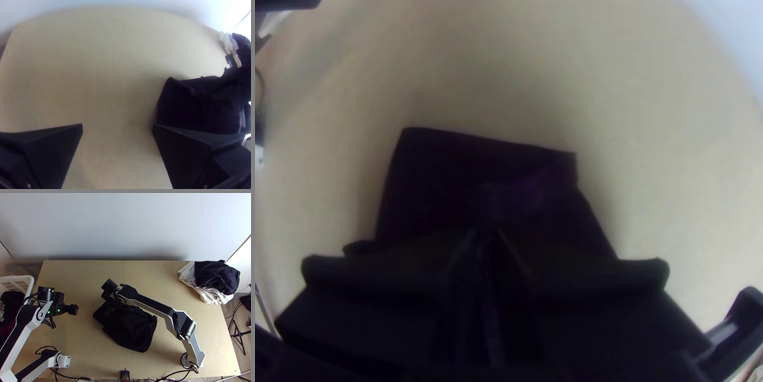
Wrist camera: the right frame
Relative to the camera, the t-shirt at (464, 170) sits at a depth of 173 mm.
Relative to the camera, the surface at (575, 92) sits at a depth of 199 mm.
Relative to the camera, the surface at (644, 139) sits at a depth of 193 mm.
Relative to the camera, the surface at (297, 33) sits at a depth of 228 mm.
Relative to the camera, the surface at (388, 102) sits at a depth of 203 mm.
